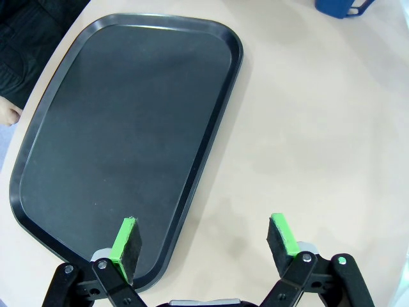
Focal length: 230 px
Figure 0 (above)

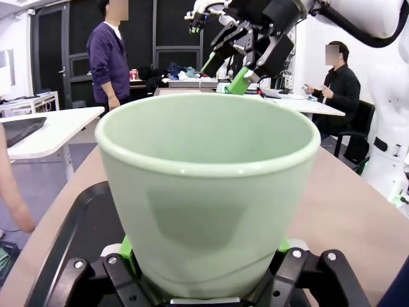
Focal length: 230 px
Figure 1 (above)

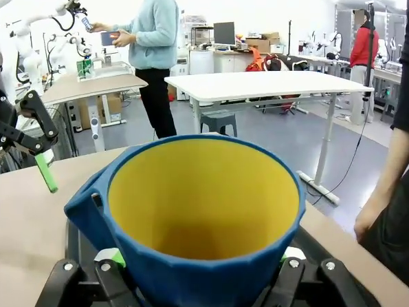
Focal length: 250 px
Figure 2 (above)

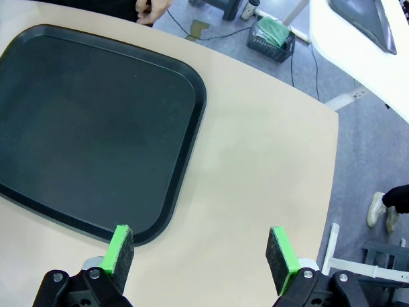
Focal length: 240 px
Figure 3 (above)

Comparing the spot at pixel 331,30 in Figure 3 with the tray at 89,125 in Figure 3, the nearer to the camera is the tray at 89,125 in Figure 3.
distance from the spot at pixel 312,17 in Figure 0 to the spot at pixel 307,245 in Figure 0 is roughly 322 mm
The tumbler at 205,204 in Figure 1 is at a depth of 59 mm.
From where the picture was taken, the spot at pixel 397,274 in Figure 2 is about 229 mm away.
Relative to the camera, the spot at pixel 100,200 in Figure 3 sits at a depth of 282 mm.
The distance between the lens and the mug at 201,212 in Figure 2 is 137 mm.
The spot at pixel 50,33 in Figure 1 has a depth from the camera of 3308 mm.
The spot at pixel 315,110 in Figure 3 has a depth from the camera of 403 mm.
